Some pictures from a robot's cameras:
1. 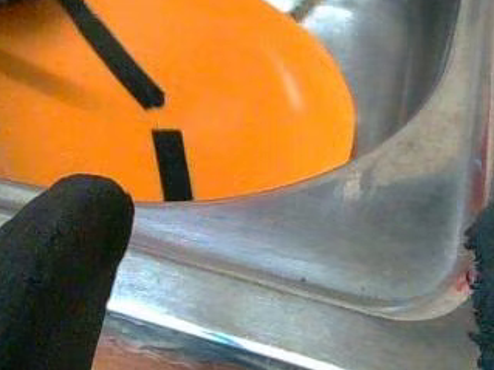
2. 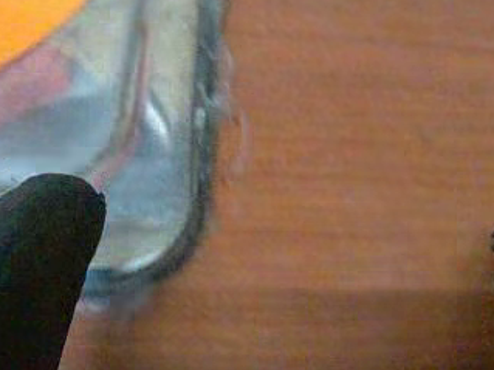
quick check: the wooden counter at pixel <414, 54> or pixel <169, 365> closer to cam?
Pixel <169, 365>.

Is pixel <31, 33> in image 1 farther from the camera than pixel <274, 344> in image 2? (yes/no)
Yes.

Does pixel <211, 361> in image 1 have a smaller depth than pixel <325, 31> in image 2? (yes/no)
Yes.

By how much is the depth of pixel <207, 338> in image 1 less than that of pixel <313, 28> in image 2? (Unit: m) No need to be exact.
0.03 m.

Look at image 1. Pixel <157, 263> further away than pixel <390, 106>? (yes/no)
No.

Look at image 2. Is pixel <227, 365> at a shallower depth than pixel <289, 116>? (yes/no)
Yes.

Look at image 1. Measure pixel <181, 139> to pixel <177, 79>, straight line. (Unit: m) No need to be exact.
0.04 m.

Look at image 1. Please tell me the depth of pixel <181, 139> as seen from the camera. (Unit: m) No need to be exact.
0.33 m.

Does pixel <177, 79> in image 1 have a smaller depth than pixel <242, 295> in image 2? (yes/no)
No.

